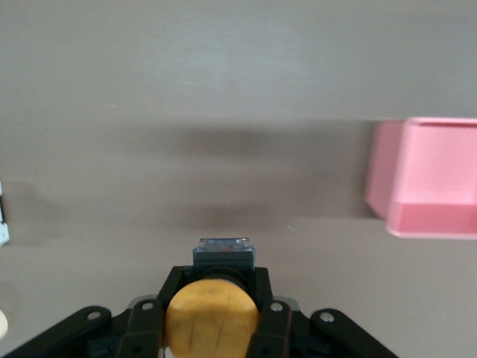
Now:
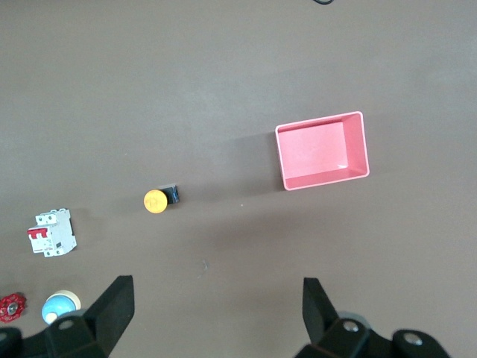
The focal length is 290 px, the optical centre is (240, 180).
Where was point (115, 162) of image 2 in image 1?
[92, 117]
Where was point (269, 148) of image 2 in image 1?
[362, 147]
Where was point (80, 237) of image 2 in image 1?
[15, 227]
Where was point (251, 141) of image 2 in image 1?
[336, 128]
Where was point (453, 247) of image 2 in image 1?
out of view
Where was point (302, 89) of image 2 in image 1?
[452, 54]
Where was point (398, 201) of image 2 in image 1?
out of view
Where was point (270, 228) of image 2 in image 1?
[326, 270]
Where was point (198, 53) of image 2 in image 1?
out of view
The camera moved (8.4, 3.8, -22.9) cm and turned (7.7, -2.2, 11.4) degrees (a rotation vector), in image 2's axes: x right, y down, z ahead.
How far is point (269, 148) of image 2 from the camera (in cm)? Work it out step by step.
In image 1: (362, 147)
Lens distortion: small
Corrected for the turn = (362, 147) rotated by (-7.7, 2.2, -11.4) degrees = (369, 161)
Disparity in x = 369 − 269 = 100 px
Pixels from centre = 369 − 240 = 129 px
Depth = (focal length × move right − pixels from centre × move ahead) / disparity = (290 × 8.4 − 129 × (-22.9)) / 100 = (2436 − (-2954.1)) / 100 = 5390.1 / 100 = 53.9 cm
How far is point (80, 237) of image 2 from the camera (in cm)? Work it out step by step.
In image 1: (15, 227)
Lens distortion: small
Corrected for the turn = (15, 227) rotated by (-7.7, 2.2, -11.4) degrees = (41, 310)
Disparity in y = 310 − 237 = 73 px
Pixels from centre = 310 − 180 = 130 px
Depth = (focal length × move down − pixels from centre × move ahead) / disparity = (290 × 3.8 − 130 × (-22.9)) / 73 = (1102 − (-2977)) / 73 = 4079 / 73 = 55.9 cm
